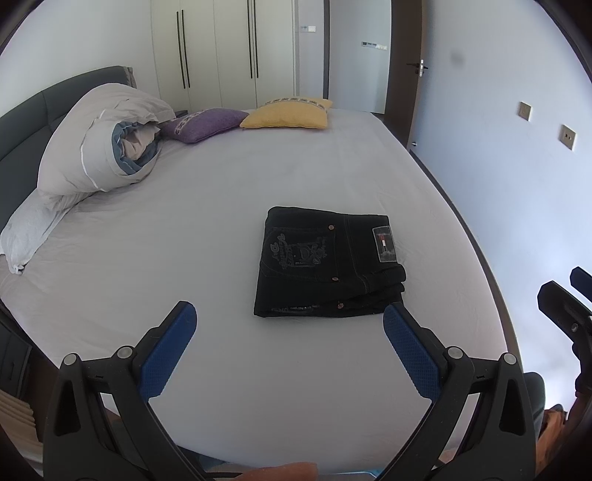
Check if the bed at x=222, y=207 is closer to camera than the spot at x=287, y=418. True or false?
False
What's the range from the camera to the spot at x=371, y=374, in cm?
29.6 centimetres
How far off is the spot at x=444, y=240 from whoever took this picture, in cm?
49.5 centimetres
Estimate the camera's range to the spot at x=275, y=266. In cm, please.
43.9 centimetres
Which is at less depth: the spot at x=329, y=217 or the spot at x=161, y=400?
The spot at x=161, y=400
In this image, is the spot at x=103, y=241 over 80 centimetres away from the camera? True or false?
False
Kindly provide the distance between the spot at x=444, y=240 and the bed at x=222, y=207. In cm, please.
60.8 centimetres
